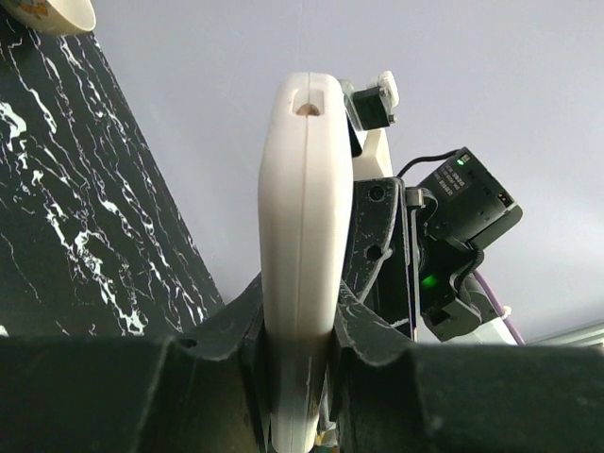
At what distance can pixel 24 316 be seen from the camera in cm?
31.0

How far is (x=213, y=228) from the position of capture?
2.398 feet

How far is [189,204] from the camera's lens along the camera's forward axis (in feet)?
2.299

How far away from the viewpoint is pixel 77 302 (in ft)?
1.213

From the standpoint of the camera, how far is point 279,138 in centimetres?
7.1

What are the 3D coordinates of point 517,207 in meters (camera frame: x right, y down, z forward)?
(0.155, -0.017, 0.265)

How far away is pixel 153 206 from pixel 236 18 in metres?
0.355

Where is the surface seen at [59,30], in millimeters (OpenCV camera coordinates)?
(-292, -239, 436)

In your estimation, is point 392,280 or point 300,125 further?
point 392,280

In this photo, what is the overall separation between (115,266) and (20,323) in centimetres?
14.3

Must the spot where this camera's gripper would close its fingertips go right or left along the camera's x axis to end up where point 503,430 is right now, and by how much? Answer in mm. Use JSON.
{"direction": "right", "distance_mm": 18}

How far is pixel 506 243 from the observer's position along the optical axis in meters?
0.707

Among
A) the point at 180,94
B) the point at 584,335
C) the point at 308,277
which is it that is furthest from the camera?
the point at 584,335

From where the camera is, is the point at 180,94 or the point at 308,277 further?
the point at 180,94

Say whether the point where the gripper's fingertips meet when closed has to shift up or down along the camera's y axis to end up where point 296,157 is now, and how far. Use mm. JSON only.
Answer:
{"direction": "up", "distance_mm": 32}

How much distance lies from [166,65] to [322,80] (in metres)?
0.673

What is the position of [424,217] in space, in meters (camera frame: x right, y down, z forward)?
(0.086, -0.009, 0.263)

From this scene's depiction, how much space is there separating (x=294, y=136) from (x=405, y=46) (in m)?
0.656

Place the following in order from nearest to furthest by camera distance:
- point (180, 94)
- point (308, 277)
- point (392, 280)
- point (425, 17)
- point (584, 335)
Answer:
1. point (308, 277)
2. point (392, 280)
3. point (425, 17)
4. point (180, 94)
5. point (584, 335)

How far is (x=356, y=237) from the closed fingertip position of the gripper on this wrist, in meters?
0.051

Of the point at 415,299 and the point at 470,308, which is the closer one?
the point at 415,299

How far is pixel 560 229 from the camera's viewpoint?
69.3cm

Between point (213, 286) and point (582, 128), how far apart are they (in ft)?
2.364

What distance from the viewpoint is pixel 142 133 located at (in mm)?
640

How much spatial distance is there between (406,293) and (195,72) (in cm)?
61.2

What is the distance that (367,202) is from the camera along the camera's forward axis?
194 millimetres

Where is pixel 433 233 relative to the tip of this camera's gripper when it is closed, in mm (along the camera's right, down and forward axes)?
(97, -17, 118)
